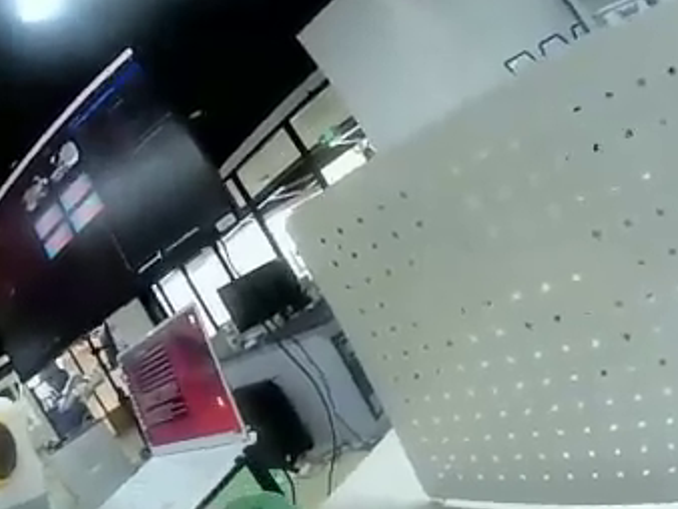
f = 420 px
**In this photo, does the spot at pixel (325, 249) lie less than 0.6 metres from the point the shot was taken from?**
yes

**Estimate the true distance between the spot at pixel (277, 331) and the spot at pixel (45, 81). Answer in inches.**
87.2 inches

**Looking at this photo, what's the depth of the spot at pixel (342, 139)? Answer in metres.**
3.945 metres

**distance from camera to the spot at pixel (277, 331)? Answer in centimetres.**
273.9 centimetres

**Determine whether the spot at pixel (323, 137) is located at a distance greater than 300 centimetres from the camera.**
yes

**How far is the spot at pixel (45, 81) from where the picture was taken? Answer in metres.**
1.936 metres

